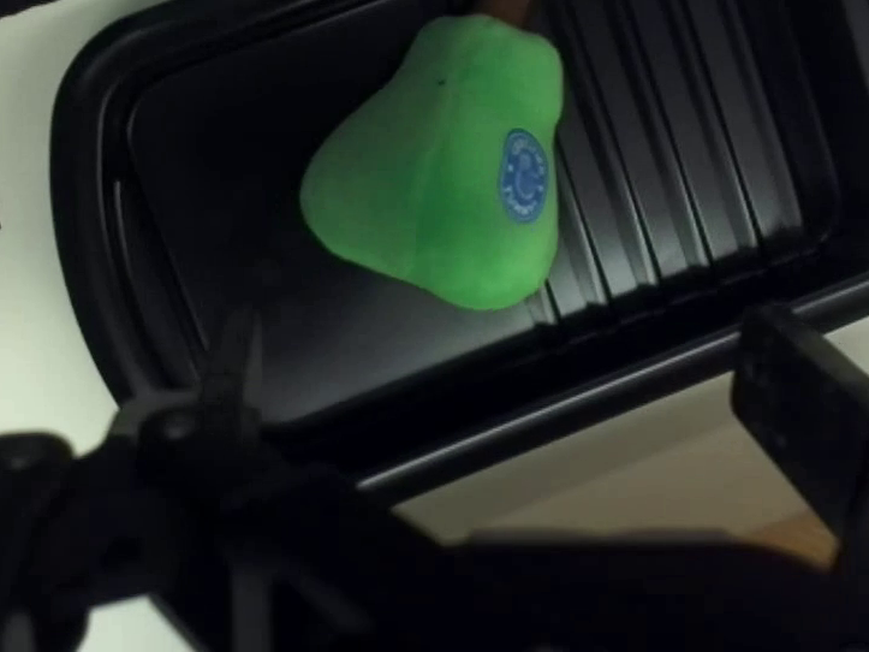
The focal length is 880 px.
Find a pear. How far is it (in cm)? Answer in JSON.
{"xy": [434, 172], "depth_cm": 21.1}
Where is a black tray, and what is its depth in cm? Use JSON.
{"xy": [667, 98], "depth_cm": 27.2}
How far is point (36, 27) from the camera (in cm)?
26.3
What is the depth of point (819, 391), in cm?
13.3
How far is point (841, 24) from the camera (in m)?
0.257
